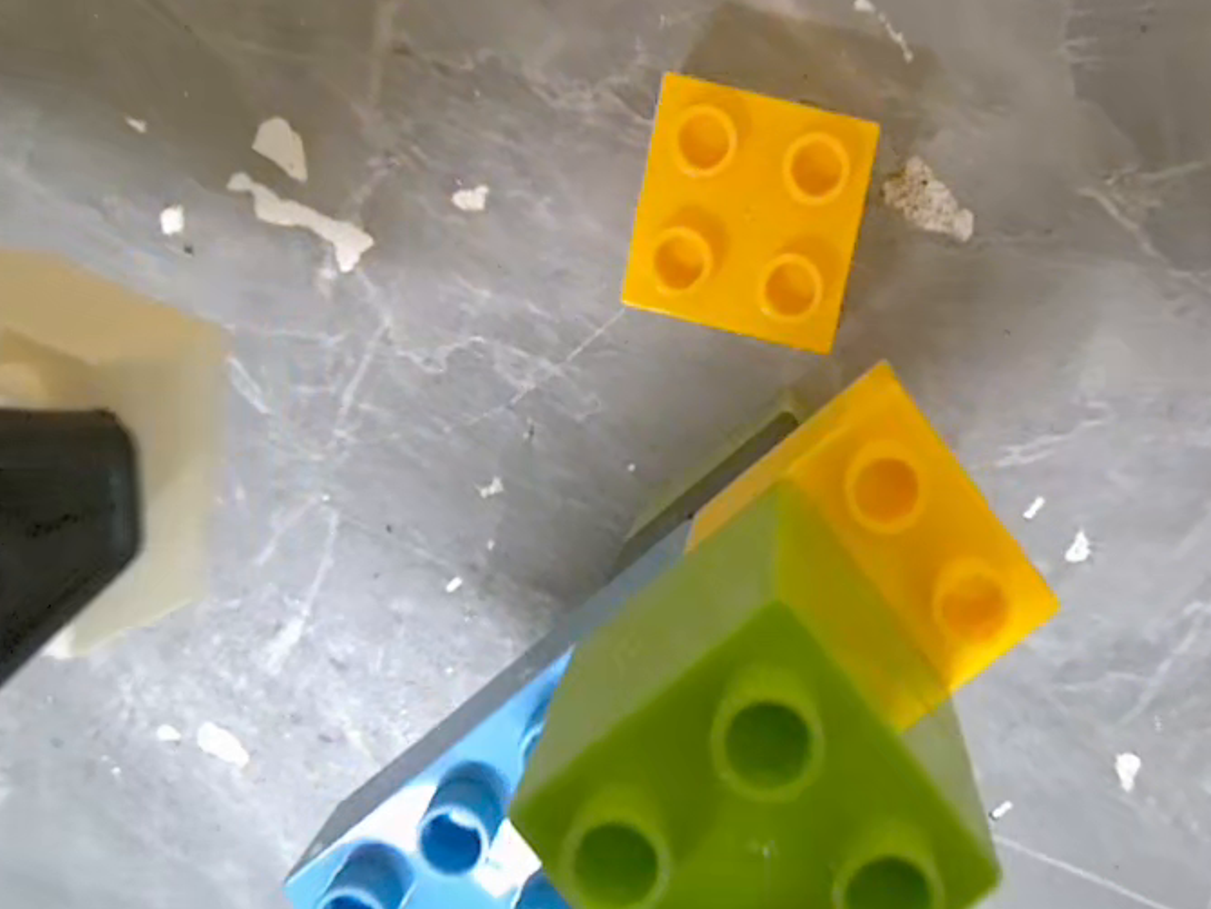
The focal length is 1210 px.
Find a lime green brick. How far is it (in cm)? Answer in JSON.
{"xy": [764, 837], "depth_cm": 10.2}
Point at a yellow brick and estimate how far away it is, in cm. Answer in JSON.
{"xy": [753, 194], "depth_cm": 17.5}
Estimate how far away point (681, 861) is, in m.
0.102
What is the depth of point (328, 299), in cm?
20.0
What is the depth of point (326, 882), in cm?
14.8
